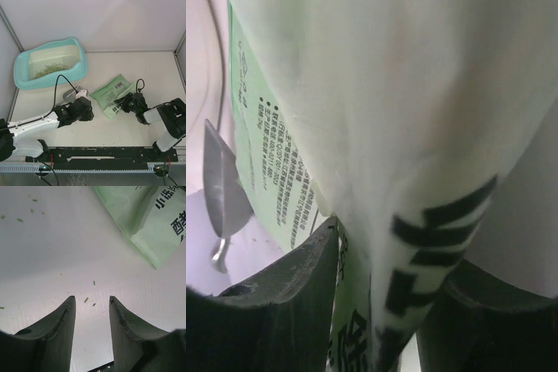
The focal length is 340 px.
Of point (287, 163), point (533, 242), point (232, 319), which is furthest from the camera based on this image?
point (287, 163)

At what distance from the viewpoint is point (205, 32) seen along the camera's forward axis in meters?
0.323

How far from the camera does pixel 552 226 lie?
9.1 centimetres

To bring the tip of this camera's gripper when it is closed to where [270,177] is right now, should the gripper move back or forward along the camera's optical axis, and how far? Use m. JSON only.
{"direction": "forward", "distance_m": 0.035}

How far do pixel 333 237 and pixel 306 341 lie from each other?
0.049m

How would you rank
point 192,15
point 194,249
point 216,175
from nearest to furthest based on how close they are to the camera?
point 192,15, point 216,175, point 194,249

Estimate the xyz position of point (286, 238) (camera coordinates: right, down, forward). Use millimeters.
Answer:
(-50, 31, 198)

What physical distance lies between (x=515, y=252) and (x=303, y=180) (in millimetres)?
95

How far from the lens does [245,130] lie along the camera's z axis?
18.8cm

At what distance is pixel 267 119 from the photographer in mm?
159

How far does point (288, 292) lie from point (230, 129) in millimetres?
346

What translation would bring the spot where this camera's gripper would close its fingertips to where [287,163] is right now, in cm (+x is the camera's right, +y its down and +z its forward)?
(-4.2, -2.8, 1.2)

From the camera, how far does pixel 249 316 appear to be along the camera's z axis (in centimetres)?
4.3

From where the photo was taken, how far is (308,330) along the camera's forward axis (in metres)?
0.076

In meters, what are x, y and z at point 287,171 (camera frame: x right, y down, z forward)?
(-0.042, -0.007, 0.165)

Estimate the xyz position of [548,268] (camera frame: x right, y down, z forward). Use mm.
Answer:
(51, 24, 96)

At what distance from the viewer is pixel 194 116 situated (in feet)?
1.183

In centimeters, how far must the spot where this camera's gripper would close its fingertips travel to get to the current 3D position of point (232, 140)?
28.6

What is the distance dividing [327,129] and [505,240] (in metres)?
0.068

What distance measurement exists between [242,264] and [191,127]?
23.4cm

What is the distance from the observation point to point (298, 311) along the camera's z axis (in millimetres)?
67

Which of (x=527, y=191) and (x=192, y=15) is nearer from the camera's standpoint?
(x=527, y=191)

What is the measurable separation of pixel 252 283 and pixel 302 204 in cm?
8.7

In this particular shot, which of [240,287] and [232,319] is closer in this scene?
[232,319]

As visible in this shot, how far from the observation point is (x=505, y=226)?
0.342ft

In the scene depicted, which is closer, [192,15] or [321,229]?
[321,229]

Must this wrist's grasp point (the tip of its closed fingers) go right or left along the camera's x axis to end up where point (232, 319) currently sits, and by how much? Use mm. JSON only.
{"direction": "left", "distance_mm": 19}
